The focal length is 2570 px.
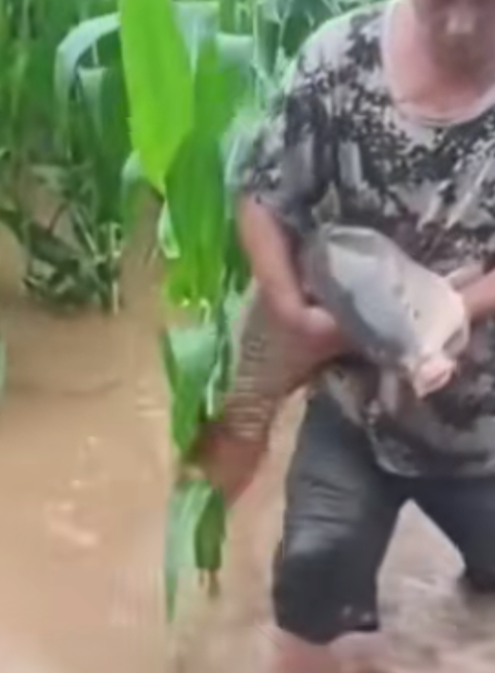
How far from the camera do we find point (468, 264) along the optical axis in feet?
7.01

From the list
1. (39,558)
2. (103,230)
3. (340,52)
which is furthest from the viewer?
(103,230)

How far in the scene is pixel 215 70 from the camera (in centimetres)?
224

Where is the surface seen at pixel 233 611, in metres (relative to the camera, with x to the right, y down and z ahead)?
(-0.01, 0.26, 2.40)

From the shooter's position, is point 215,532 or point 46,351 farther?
point 46,351

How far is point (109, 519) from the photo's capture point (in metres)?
2.60

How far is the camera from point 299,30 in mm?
3053

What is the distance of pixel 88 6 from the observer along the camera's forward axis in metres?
2.89

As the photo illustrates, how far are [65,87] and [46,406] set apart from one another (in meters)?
0.35

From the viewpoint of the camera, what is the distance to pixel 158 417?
9.23ft

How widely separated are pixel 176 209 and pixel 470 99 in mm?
309

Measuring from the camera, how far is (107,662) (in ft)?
7.61

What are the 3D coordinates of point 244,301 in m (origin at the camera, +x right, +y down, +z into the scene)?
(0.00, -0.03, 2.30)

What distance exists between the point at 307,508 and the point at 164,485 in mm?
422

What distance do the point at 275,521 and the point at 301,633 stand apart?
292 millimetres

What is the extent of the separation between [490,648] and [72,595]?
0.41 metres

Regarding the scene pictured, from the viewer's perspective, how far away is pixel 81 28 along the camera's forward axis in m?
2.69

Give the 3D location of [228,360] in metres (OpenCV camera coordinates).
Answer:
(-0.02, 0.02, 2.28)

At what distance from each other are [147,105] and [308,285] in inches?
9.3

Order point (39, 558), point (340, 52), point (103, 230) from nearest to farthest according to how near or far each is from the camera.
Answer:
point (340, 52) < point (39, 558) < point (103, 230)

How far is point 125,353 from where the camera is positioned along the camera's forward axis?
296 centimetres

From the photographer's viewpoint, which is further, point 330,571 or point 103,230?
point 103,230

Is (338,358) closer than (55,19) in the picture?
Yes
